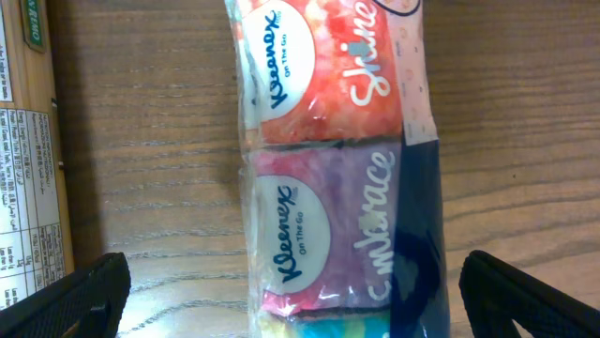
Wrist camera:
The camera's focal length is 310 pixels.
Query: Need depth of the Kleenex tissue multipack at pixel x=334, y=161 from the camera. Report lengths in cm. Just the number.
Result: 8.9
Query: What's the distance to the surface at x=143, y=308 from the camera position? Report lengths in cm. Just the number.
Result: 15.0
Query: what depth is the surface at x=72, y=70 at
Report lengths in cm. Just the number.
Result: 14.7
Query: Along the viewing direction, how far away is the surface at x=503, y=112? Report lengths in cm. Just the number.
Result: 16.5
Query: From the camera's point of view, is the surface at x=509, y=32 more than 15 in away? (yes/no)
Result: no
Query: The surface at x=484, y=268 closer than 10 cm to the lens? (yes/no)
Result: yes
